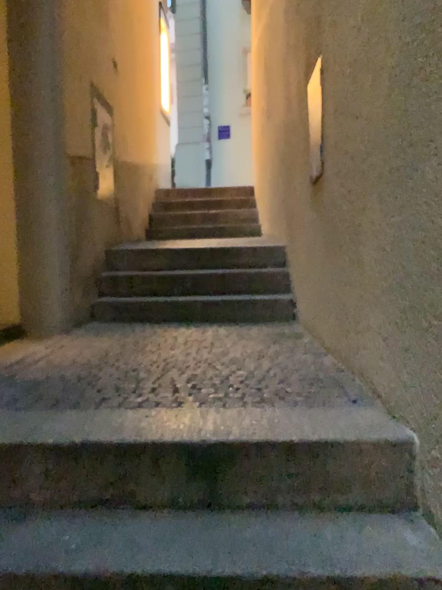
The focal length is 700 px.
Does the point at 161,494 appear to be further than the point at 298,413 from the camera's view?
No

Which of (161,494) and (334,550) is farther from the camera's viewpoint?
(161,494)

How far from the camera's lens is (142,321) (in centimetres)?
450

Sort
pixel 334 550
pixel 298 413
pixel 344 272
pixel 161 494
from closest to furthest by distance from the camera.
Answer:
pixel 334 550, pixel 161 494, pixel 298 413, pixel 344 272

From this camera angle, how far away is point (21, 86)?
13.1 feet

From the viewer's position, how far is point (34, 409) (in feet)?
6.71

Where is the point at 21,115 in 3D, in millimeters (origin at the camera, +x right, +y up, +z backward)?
(-1147, 1028, -3994)

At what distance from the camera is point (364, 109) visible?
87.5 inches

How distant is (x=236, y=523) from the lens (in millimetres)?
1592

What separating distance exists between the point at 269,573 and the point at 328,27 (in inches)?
89.5

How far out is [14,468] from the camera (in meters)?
1.70

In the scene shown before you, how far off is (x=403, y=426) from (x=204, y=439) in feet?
1.64

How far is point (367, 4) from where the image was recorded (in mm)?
2118

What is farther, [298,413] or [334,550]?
[298,413]

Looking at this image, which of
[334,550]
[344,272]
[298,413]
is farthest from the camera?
[344,272]

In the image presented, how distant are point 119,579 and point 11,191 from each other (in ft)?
10.1

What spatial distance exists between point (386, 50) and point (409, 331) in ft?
2.50

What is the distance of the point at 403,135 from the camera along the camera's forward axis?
1763 mm

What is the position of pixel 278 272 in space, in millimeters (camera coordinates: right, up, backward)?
(408, 157, -4958)

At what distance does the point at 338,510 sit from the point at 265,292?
3265 millimetres

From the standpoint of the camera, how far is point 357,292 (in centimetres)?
240

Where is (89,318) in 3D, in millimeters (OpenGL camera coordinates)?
(-856, -152, -4530)

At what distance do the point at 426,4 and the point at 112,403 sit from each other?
1366 millimetres
